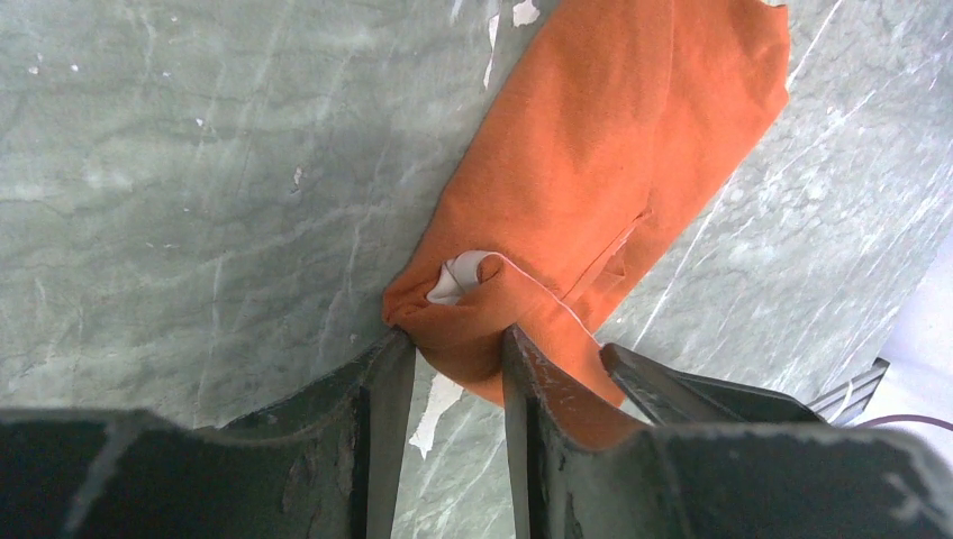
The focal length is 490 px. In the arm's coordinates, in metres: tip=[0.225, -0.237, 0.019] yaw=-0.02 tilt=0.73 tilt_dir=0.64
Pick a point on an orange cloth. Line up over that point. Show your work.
Orange cloth: pixel (640, 101)
Going straight down, the gripper lands at: (455, 329)
Offset right in the image ~ 0.061 m
Offset up in the image ~ 0.064 m
Image right, in the arm's axes = (cos(yaw), sin(yaw)) = (cos(-0.02), sin(-0.02)) = (1.000, -0.020)
Image up, in the arm's axes = (-sin(yaw), cos(yaw)) = (0.020, 1.000)
Move = offset right * image right + offset up * image up = 0.061 * (1.000, -0.020) + 0.064 * (0.020, 1.000) = (0.062, 0.063) m
Target = tip + move = (0.225, -0.237) + (0.062, 0.063) = (0.287, -0.174) m
Length of the move = sqrt(0.062**2 + 0.063**2) = 0.088 m
Lined up already (within 0.02 m)? 0.088 >= 0.02, so no
